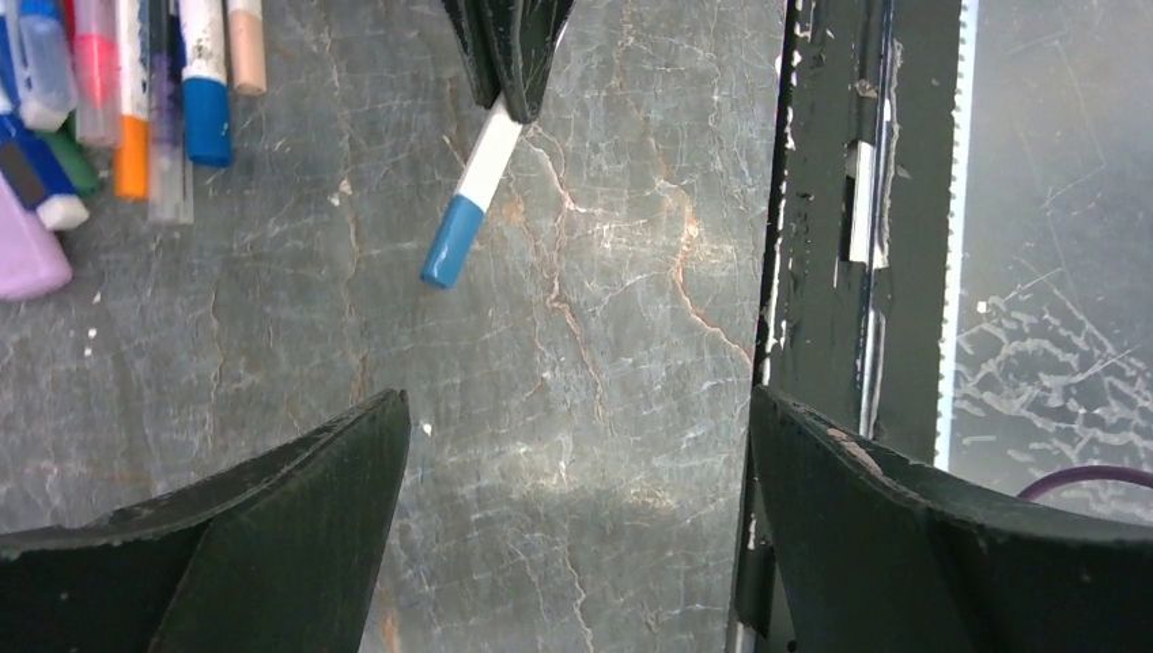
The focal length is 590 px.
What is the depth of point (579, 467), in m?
0.278
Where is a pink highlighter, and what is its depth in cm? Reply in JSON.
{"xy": [34, 264], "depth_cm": 20.6}
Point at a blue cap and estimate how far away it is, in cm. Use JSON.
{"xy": [205, 94], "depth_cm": 22.4}
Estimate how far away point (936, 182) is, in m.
0.345
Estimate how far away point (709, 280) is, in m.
0.302
